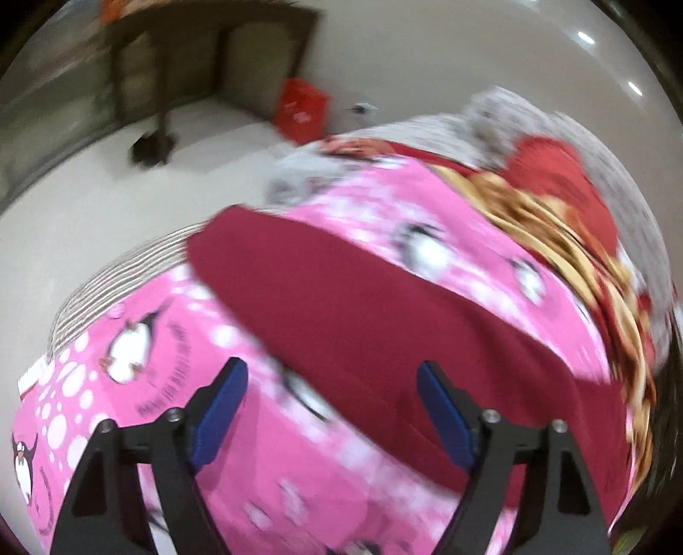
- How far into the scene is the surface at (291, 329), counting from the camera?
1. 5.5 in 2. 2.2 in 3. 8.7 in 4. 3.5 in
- 1
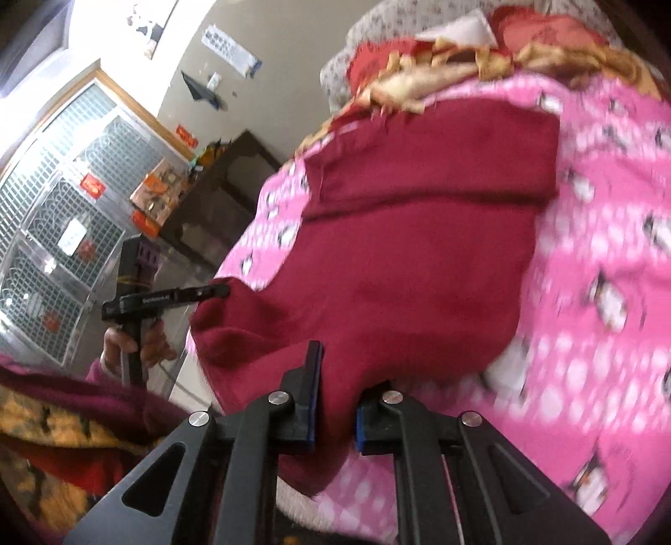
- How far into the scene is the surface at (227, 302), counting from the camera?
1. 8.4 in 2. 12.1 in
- 2
